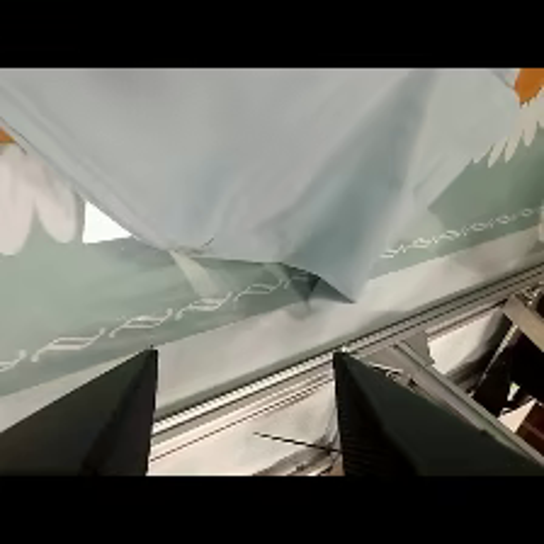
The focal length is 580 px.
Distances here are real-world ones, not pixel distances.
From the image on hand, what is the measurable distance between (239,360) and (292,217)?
96mm

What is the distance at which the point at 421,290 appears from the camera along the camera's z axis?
0.440 m

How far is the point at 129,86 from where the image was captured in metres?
0.202

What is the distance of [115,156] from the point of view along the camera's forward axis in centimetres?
21.4

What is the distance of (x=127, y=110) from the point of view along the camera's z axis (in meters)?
0.207

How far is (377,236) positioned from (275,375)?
4.29 inches

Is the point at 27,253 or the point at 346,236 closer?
the point at 27,253

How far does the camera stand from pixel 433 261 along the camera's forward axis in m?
0.424

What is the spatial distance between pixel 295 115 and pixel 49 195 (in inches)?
4.42

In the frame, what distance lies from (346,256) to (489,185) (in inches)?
5.47

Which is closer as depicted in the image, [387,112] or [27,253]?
[27,253]

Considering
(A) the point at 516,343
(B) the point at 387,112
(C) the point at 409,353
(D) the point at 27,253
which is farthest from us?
(A) the point at 516,343

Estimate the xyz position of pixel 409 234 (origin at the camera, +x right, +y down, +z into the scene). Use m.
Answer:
(0.101, -0.031, 0.379)

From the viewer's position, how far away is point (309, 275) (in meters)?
0.338

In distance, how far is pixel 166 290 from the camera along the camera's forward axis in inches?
10.66

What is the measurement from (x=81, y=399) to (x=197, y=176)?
0.165 m

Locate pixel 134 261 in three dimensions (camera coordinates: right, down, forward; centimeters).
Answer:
(-5.1, -0.9, 24.9)

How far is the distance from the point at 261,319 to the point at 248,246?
0.058 meters

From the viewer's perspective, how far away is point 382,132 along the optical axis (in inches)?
11.86

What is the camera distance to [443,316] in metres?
0.476

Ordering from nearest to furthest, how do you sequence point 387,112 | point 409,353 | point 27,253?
1. point 27,253
2. point 387,112
3. point 409,353

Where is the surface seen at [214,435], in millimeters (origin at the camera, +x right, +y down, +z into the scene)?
(-24, 97, 367)

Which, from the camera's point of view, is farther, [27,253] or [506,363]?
[506,363]
